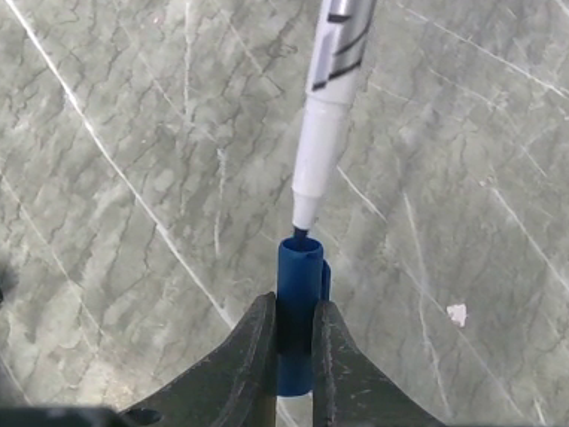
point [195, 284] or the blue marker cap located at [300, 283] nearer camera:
The blue marker cap located at [300, 283].
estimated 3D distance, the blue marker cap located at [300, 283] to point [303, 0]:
0.175 metres.
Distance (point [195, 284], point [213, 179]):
0.045 metres.
